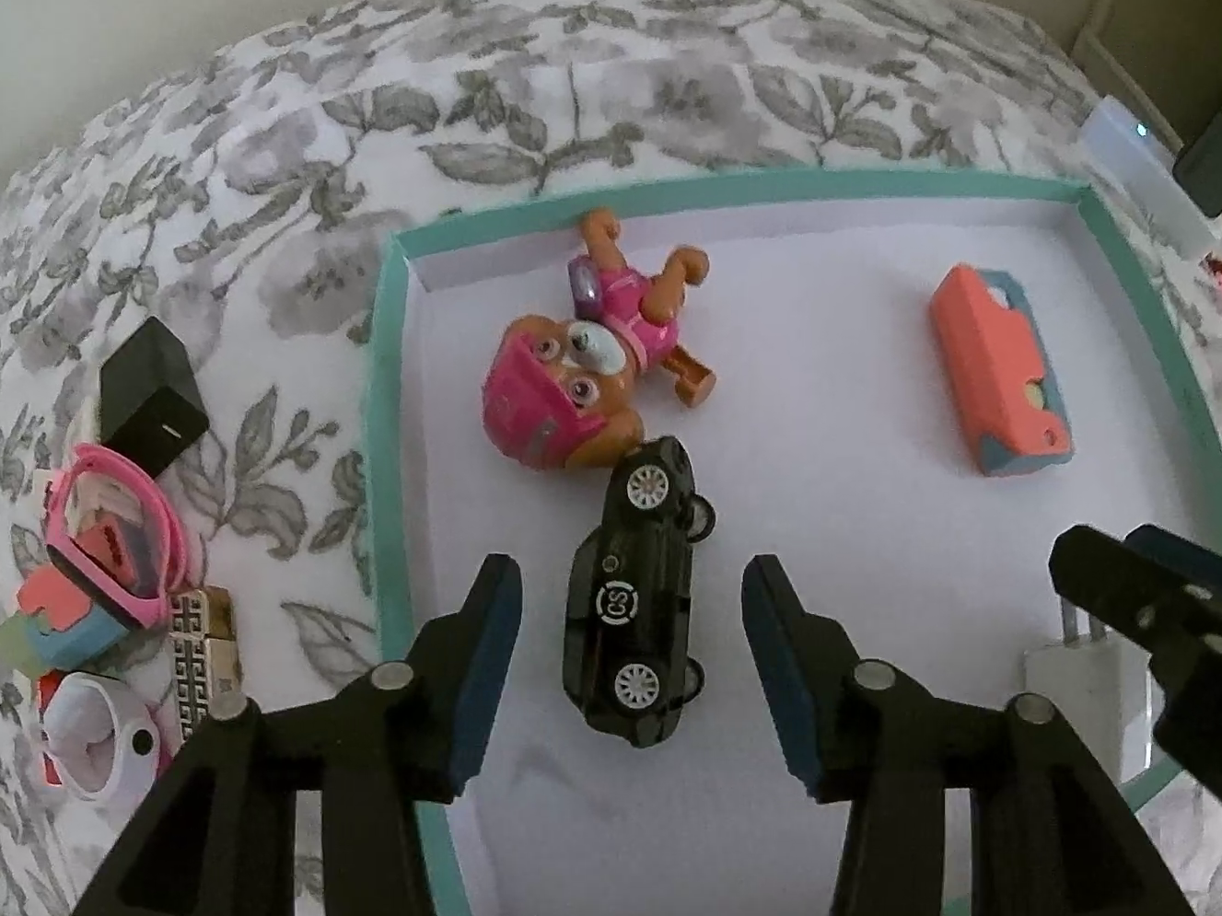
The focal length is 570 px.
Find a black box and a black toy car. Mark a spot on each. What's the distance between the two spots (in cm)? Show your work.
Black box: at (151, 412), depth ≈ 14.8 cm
Black toy car: at (632, 675), depth ≈ 11.0 cm
Offset in the image plane ≈ 17.9 cm
Depth offset = 14.8 − 11.0 = 3.8 cm
Total distance = √(offset in the image plane² + depth offset²) = √(17.9² + 3.8²) = 18.3 cm
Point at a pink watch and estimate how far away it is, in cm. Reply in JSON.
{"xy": [167, 550], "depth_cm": 14.3}
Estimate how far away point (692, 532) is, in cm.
14.7
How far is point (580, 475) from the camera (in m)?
0.161
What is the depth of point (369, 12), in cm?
28.8
